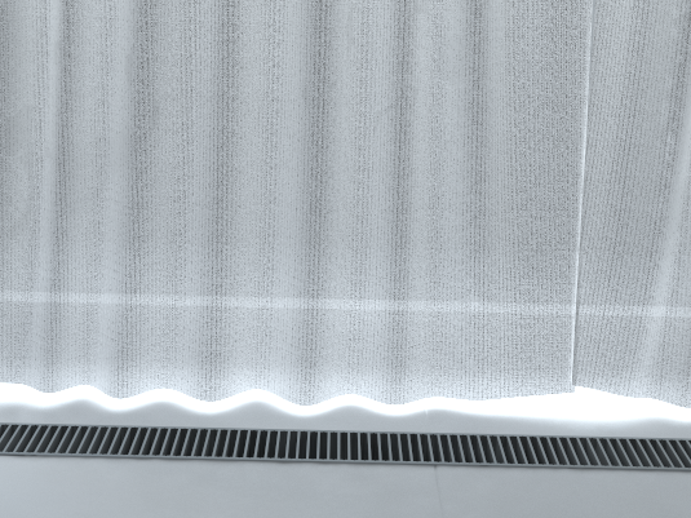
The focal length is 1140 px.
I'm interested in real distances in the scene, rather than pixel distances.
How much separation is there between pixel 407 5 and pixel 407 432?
0.71 metres

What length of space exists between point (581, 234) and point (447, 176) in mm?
250

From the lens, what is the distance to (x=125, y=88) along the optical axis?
1.88m

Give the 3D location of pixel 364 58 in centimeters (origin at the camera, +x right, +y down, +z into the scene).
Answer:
(3, -34, 190)

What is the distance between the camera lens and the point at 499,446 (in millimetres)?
1918

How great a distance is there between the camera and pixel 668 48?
1845 millimetres

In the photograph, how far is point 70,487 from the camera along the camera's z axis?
5.74 ft

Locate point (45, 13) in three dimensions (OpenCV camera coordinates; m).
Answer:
(-0.50, -0.41, 1.87)

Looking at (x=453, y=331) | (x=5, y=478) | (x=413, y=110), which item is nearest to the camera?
(x=5, y=478)

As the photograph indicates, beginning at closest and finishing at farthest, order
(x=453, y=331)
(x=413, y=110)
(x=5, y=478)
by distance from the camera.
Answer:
(x=5, y=478), (x=413, y=110), (x=453, y=331)

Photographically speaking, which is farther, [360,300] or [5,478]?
[360,300]

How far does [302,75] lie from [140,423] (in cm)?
65

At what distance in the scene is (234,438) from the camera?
1.95 metres

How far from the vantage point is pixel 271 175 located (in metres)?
1.96

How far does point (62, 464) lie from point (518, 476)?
27.9 inches

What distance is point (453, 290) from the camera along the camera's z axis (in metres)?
1.99

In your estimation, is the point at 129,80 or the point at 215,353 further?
the point at 215,353

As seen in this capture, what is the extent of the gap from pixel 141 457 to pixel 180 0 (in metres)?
0.74

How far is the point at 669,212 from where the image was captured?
6.32 feet

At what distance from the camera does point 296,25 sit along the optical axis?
1854mm

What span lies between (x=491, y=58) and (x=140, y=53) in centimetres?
58

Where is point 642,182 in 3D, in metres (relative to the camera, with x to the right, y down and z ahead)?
(0.50, -0.13, 1.93)
